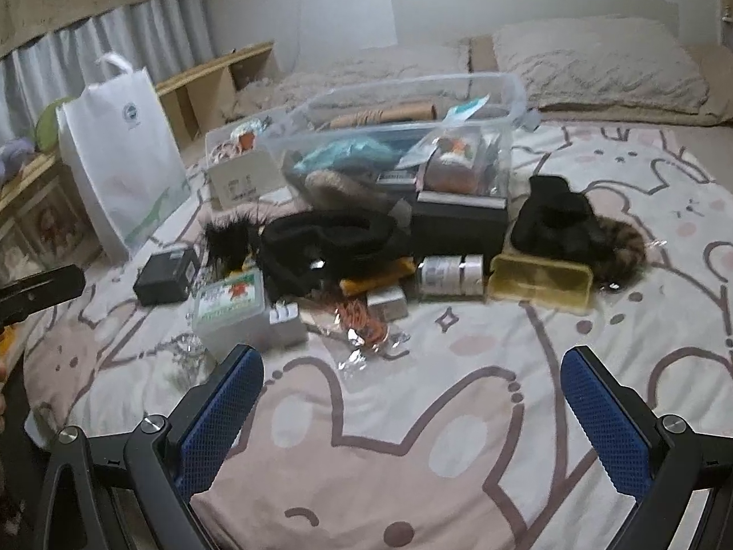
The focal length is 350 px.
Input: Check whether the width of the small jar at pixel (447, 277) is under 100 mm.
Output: yep
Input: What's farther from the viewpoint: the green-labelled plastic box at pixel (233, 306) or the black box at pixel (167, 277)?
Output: The black box is the more distant one.
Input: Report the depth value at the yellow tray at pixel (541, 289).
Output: Maybe 409 mm.
